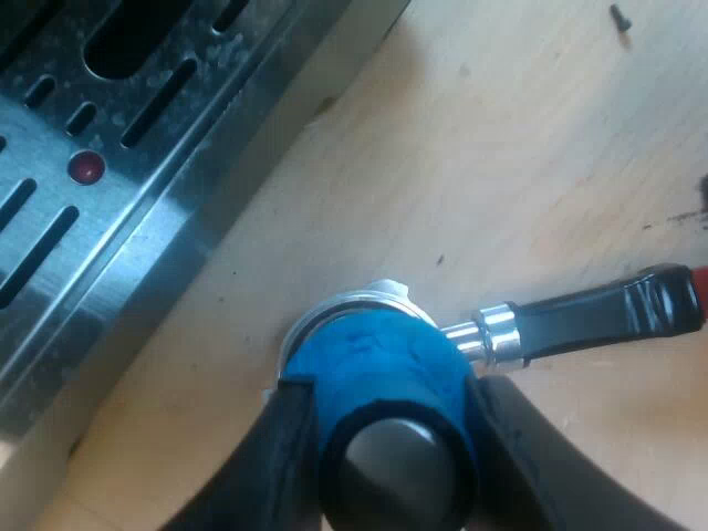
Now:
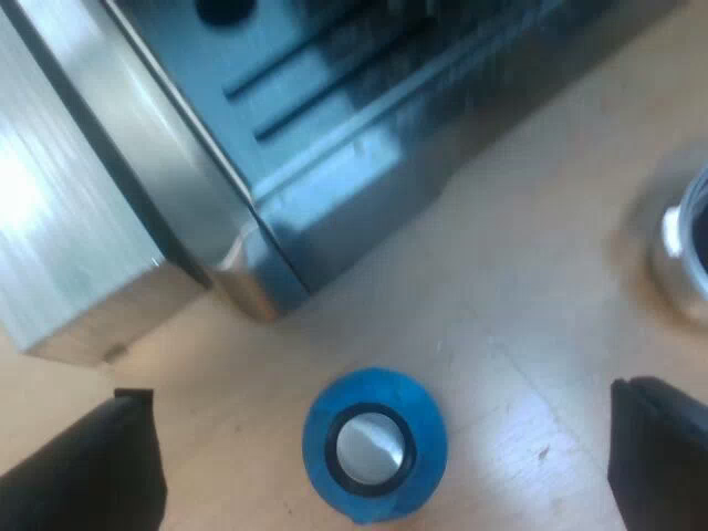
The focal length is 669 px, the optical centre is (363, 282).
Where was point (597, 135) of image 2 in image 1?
[223, 322]
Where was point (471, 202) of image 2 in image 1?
[119, 438]
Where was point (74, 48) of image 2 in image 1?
out of view
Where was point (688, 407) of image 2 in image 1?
on the gripper
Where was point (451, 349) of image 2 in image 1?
out of view
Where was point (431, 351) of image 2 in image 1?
out of view
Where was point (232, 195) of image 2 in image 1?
out of view
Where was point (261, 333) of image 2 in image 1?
out of view
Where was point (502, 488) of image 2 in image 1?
out of view
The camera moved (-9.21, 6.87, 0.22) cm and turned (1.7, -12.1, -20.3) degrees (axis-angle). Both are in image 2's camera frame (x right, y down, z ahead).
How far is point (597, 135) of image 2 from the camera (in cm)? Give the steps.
In image 1: (223, 322)
Lens distortion: small
With the camera's turn undone = (223, 322) rotated by (-1.7, 12.1, 20.3) degrees = (355, 315)
Disparity in x = 355 − 597 = -242 px
Pixels from centre = 355 − 363 = -8 px
Depth = (focal length × move right − pixels from centre × move ahead) ÷ disparity = (669 × (-9.21) − (-8) × 0.22) ÷ (-242) = (-6161.49 − (-1.76)) ÷ (-242) = -6159.73 ÷ (-242) = 25.5 cm
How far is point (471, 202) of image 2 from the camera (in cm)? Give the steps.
In image 1: (119, 438)
Lens distortion: small
With the camera's turn undone = (119, 438) rotated by (-1.7, 12.1, 20.3) degrees = (227, 383)
Disparity in x = 227 − 471 = -244 px
Pixels from centre = 227 − 363 = -136 px
Depth = (focal length × move right − pixels from centre × move ahead) ÷ disparity = (669 × (-9.21) − (-136) × 0.22) ÷ (-244) = (-6161.49 − (-29.92)) ÷ (-244) = -6131.57 ÷ (-244) = 25.1 cm
